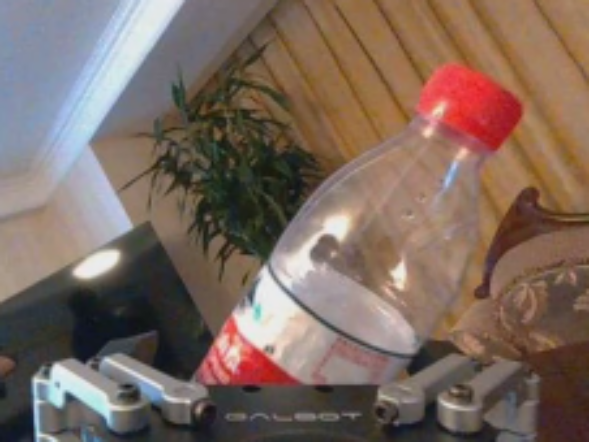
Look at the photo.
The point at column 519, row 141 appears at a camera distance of 221 centimetres.
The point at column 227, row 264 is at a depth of 310 centimetres.
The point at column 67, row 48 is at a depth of 233 centimetres.
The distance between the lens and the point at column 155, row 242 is 256 centimetres.
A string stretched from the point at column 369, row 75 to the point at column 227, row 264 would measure 140 centimetres.
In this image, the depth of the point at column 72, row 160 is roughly 295 centimetres.
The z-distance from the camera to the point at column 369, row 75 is 255 centimetres.
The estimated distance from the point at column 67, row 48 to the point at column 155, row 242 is 105 centimetres.
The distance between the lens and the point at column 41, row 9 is 198 centimetres.
